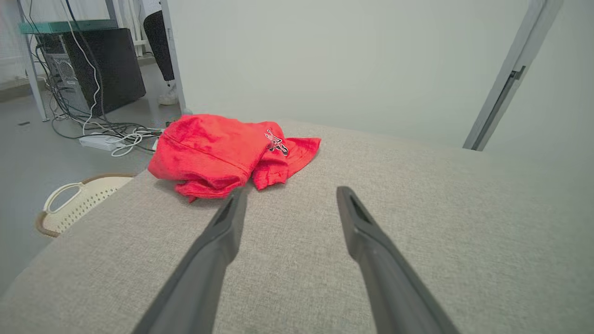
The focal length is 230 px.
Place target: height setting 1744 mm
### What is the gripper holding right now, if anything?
Nothing, it's empty

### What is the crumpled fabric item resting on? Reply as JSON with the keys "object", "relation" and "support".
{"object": "red cloth", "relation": "on", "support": "grey fabric-like surface"}

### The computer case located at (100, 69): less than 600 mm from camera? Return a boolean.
False

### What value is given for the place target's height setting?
1744 mm

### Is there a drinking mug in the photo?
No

